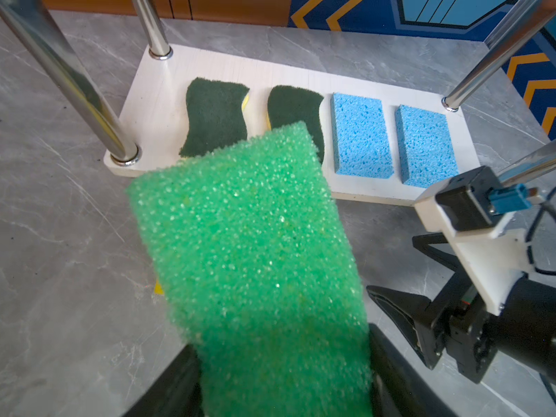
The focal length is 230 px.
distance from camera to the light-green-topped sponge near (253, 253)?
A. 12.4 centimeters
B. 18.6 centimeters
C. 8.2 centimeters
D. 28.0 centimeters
C. 8.2 centimeters
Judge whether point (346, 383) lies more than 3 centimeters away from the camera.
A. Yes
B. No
A. Yes
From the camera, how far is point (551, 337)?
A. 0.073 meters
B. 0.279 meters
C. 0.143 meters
C. 0.143 meters
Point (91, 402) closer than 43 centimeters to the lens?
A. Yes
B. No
A. Yes
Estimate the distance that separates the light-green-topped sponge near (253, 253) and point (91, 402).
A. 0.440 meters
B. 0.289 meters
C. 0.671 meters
B. 0.289 meters
